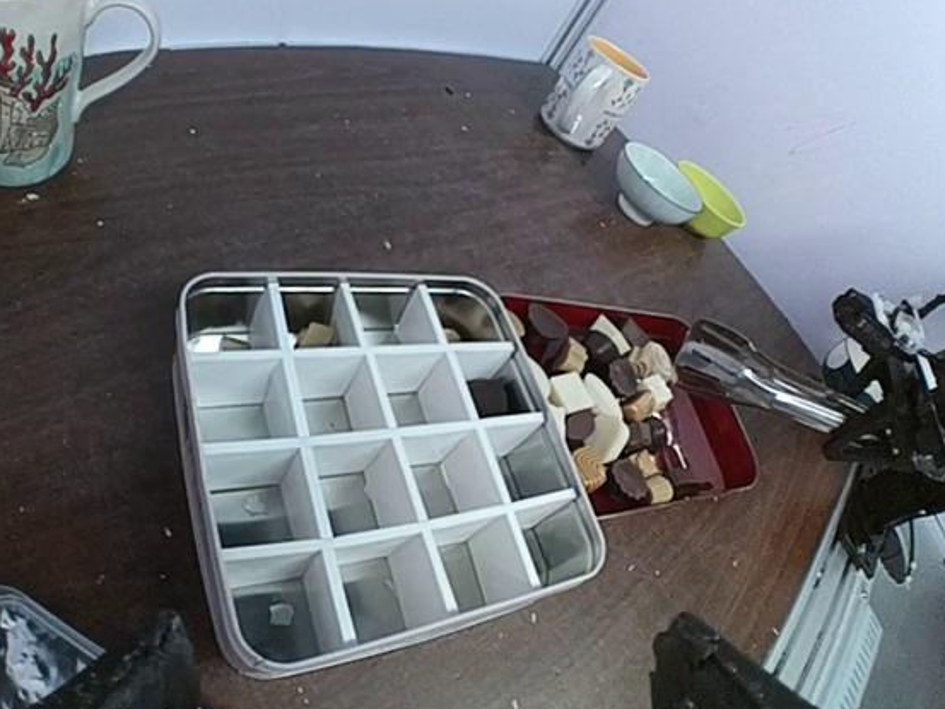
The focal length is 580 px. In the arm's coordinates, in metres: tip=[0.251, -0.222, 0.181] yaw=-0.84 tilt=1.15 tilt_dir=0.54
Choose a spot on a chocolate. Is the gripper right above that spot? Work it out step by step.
Chocolate: at (491, 397)
Where the gripper would land: (274, 703)
Gap right in the picture ≈ 0.096 m
Gap up in the picture ≈ 0.169 m
Picture right, in the arm's axes = (cos(yaw), sin(yaw)) = (cos(-0.84), sin(-0.84)) = (0.667, -0.745)
Picture up, in the arm's axes = (-sin(yaw), cos(yaw)) = (0.745, 0.667)
Move = gap right · picture right + gap up · picture up = 0.096 · (0.667, -0.745) + 0.169 · (0.745, 0.667) = (0.190, 0.041) m
Target = tip + move = (0.251, -0.222) + (0.190, 0.041) = (0.441, -0.181) m
Length of the move = √(0.190² + 0.041²) = 0.194 m
Lined up (within 0.02 m)? 0.194 ≥ 0.02, so no
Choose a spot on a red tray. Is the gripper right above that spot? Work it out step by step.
Red tray: at (710, 433)
Where the gripper would land: (274, 703)
Gap right in the picture ≈ 0.329 m
Gap up in the picture ≈ 0.211 m
Picture right, in the arm's axes = (cos(yaw), sin(yaw)) = (cos(-0.84), sin(-0.84)) = (0.667, -0.745)
Picture up, in the arm's axes = (-sin(yaw), cos(yaw)) = (0.745, 0.667)
Move = gap right · picture right + gap up · picture up = 0.329 · (0.667, -0.745) + 0.211 · (0.745, 0.667) = (0.377, -0.104) m
Target = tip + move = (0.251, -0.222) + (0.377, -0.104) = (0.628, -0.326) m
Length of the move = √(0.377² + (-0.104)²) = 0.391 m
Lined up (within 0.02 m)? 0.391 ≥ 0.02, so no
